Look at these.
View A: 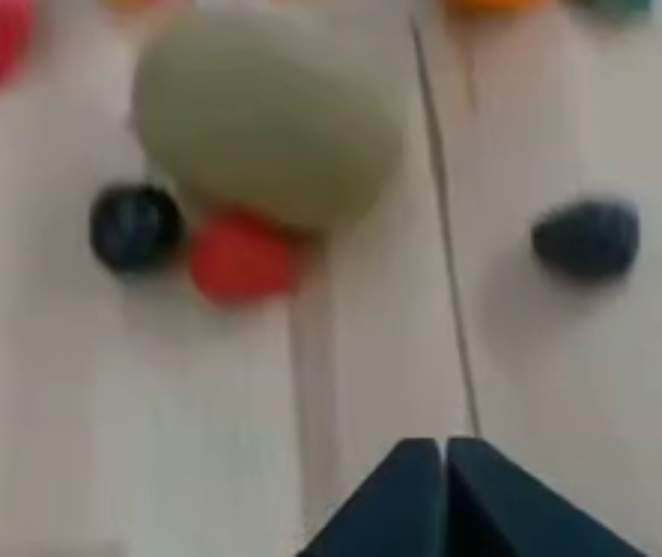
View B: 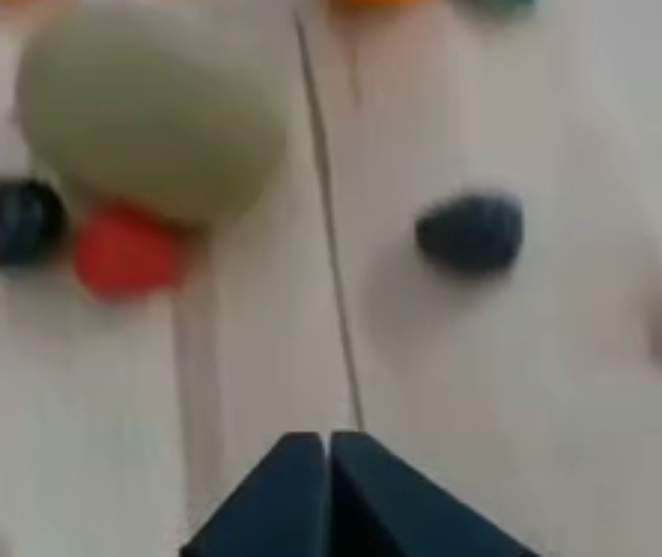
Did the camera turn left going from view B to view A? yes
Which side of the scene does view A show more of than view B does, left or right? left
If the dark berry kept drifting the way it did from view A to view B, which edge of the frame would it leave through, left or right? left
